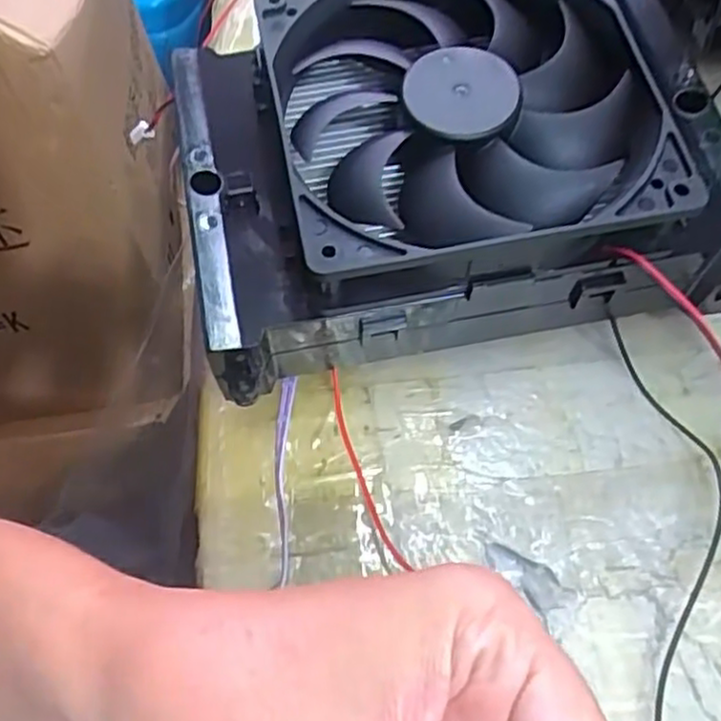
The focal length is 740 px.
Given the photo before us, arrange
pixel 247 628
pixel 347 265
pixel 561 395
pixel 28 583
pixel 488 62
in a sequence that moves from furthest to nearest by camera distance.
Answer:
pixel 561 395 > pixel 488 62 > pixel 347 265 > pixel 28 583 > pixel 247 628

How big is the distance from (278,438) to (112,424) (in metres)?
0.503

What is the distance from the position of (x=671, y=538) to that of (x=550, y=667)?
0.121m

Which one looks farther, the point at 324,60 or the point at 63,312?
the point at 63,312

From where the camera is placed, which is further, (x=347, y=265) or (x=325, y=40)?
(x=325, y=40)

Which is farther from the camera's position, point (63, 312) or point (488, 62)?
point (63, 312)

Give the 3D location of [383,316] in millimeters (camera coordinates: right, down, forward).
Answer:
(7, -14, 238)

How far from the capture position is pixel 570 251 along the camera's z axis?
0.748ft

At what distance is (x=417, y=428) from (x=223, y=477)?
0.240 ft

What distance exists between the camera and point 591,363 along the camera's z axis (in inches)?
11.10

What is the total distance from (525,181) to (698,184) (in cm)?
4.9

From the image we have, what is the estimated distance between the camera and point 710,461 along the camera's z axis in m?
0.259

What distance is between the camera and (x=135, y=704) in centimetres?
13.7

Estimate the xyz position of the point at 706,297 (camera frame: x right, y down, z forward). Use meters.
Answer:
(0.119, -0.021, 0.260)

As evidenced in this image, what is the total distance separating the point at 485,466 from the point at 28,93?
1.139 feet

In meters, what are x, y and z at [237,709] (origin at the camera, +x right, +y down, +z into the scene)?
(-0.023, 0.064, 0.132)

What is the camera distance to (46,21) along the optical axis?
17.25 inches

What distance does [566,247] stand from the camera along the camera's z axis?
22.6cm

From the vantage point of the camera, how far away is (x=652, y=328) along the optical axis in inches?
11.48

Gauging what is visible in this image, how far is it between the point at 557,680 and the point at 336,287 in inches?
4.82

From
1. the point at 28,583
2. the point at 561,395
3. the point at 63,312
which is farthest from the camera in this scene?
the point at 63,312

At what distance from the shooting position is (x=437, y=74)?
24.4 cm

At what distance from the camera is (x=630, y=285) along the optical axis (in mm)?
255
